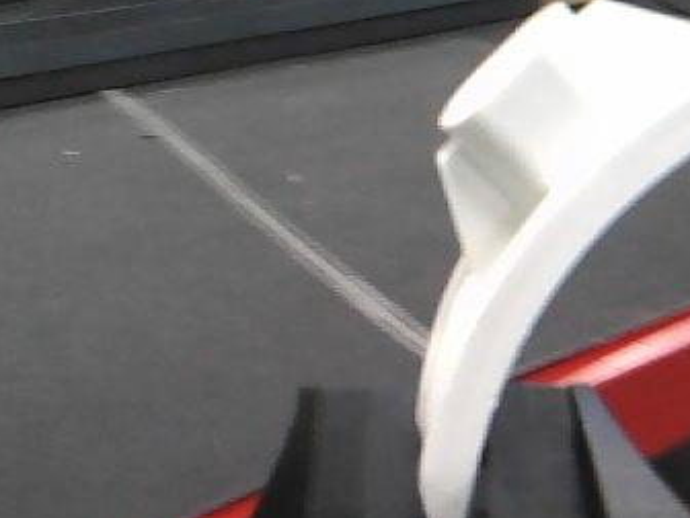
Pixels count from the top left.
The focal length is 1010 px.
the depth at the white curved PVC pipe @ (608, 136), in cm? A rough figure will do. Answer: Around 11 cm.
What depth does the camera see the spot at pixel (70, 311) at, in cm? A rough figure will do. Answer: About 89 cm.
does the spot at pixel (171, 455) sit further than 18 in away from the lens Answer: yep
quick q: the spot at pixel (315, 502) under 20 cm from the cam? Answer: yep
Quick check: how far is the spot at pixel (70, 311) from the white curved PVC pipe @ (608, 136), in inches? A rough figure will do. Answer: Roughly 32 in.
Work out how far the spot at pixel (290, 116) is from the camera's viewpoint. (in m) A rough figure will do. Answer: 1.29 m from the camera.
